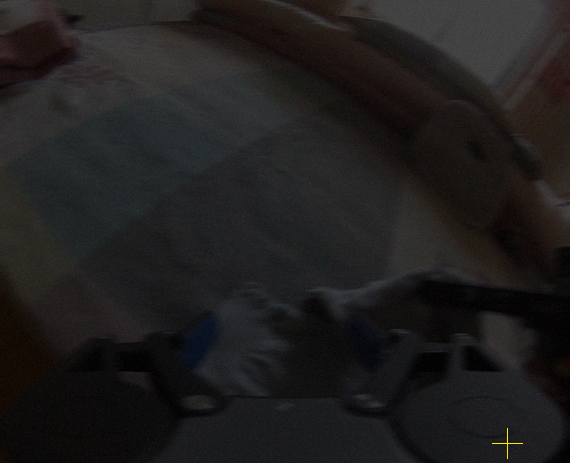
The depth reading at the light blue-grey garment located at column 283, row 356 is 21.0 cm.
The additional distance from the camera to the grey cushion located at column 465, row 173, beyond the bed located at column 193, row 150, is 26.2 cm.
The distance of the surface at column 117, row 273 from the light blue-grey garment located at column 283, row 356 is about 14.6 cm.
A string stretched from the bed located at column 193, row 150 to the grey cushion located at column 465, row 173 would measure 60.4 cm.
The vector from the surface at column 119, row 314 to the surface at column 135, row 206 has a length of 10.7 cm.
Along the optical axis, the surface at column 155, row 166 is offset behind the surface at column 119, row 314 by 10.6 cm.
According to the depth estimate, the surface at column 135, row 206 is 24.3 cm from the camera.
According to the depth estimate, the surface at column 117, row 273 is 19.8 cm from the camera.
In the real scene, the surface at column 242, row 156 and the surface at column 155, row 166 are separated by 11.6 cm, point to point.
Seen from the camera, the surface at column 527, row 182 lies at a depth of 69.7 cm.
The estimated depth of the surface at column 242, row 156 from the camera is 35.9 cm.
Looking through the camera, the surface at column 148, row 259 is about 21.8 cm away.
